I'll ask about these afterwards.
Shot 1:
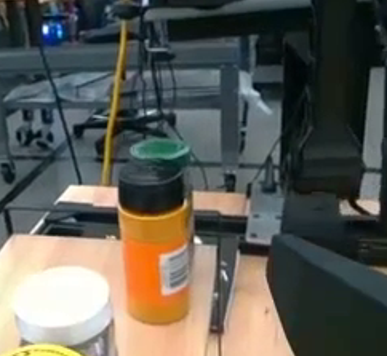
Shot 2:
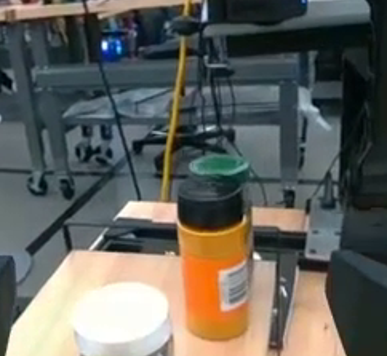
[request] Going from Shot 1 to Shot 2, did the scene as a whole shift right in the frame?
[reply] Yes
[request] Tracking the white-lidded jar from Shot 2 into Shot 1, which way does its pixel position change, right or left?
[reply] Left
